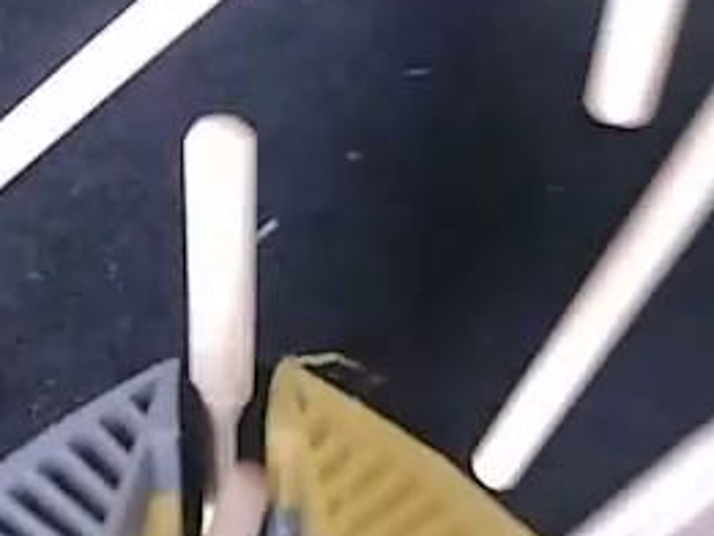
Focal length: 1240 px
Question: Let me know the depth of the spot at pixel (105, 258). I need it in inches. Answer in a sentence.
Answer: The camera is 5.8 inches from the spot at pixel (105, 258).

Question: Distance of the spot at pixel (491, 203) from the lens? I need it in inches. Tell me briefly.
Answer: Roughly 5.7 inches from the viewpoint.

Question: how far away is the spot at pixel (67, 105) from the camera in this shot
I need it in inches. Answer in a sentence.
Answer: The spot at pixel (67, 105) sits about 5.3 inches away.

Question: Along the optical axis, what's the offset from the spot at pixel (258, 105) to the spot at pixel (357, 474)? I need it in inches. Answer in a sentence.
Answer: My estimate is -0.8 inches.

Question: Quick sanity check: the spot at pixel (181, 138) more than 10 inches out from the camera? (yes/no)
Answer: no

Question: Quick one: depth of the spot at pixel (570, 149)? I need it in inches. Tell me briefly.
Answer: 5.5 inches from the camera.

